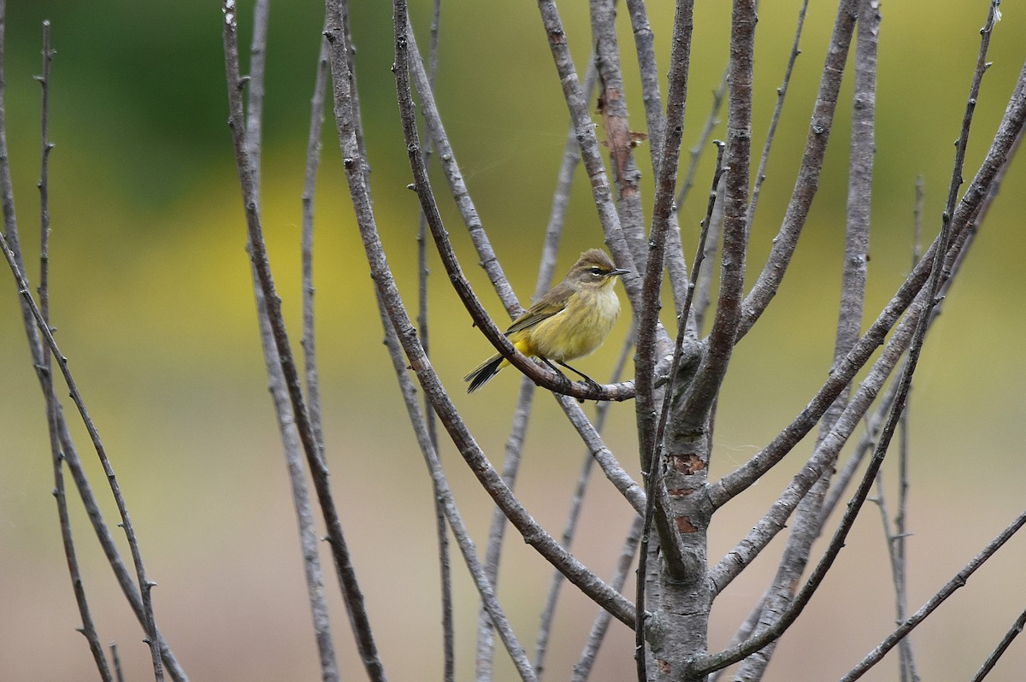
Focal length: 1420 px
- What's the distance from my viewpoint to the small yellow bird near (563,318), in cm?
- 86.3 cm
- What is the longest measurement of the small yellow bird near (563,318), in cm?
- 12.4 cm
